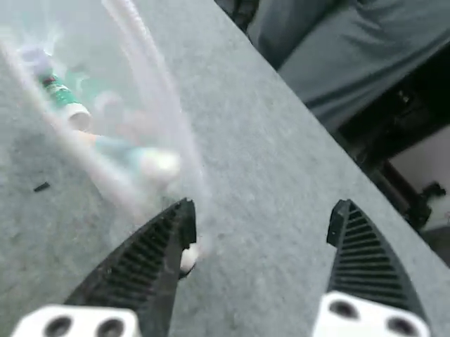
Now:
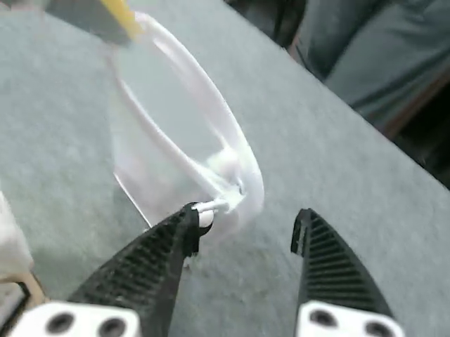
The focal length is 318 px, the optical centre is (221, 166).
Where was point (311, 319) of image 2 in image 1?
on the gripper
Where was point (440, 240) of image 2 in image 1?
hidden
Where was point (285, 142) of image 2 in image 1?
[236, 137]
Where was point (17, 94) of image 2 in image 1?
out of view
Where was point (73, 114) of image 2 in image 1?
out of view
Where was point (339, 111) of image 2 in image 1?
[293, 107]
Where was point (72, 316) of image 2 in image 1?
on the gripper
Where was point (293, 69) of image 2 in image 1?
[250, 56]
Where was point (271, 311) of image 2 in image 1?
out of view
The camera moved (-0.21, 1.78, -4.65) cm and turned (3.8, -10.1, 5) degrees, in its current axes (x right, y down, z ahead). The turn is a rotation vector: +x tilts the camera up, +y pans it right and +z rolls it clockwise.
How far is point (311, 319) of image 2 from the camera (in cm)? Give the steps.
In image 1: it moves with the camera, so can't triangulate
Estimated depth ≈ 7.5 cm
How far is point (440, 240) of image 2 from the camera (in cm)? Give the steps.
In image 1: hidden, so can't triangulate
Estimated depth ≈ 40.8 cm
